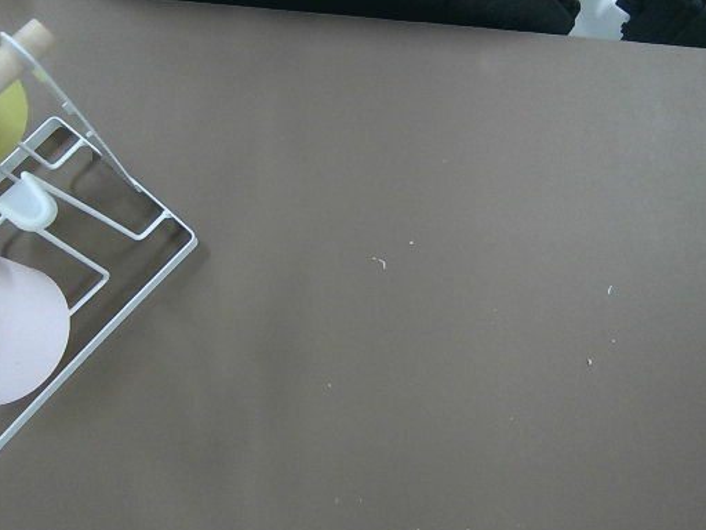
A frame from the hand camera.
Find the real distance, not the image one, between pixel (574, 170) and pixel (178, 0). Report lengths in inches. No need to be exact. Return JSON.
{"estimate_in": 13}
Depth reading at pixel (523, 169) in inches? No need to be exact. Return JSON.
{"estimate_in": 19}
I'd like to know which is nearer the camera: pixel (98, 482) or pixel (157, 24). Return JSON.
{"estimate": "pixel (98, 482)"}
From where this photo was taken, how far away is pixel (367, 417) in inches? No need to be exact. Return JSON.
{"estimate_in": 17}
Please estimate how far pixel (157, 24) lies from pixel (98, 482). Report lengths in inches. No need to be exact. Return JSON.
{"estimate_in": 13}
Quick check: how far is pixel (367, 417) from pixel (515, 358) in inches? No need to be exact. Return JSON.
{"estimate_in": 4}
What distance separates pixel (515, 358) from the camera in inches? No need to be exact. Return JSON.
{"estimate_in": 17}
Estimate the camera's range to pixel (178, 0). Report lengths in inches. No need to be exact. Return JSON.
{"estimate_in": 19}
